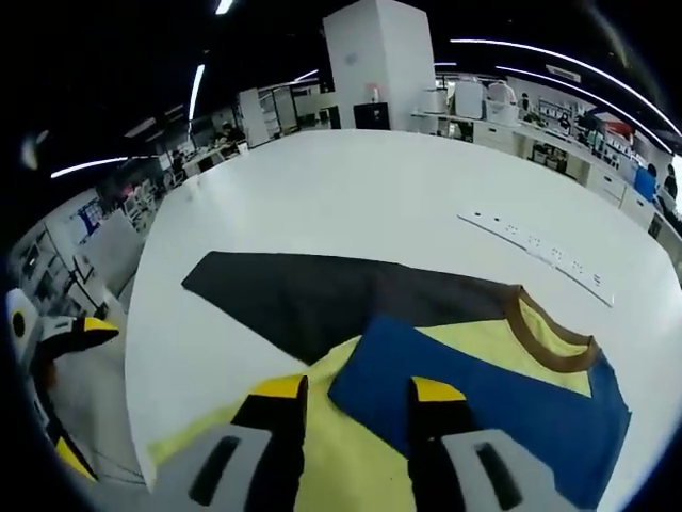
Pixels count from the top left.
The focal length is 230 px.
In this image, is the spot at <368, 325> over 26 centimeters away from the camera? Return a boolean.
false
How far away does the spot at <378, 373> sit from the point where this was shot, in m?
about 0.16 meters
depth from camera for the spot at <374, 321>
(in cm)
about 20 centimeters
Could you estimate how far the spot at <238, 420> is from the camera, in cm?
about 6 centimeters
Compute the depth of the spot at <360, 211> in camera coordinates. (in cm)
about 37 centimeters
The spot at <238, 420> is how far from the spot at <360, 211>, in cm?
about 35 centimeters
